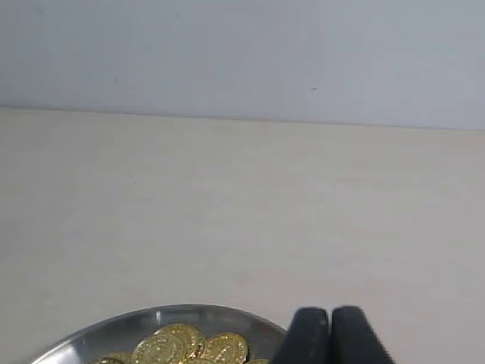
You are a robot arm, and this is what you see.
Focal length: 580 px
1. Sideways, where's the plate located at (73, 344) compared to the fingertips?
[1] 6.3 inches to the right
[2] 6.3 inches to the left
2
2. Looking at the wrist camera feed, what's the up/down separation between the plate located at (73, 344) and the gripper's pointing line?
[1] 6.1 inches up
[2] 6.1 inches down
2
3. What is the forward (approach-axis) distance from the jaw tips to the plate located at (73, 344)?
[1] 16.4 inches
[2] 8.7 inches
2
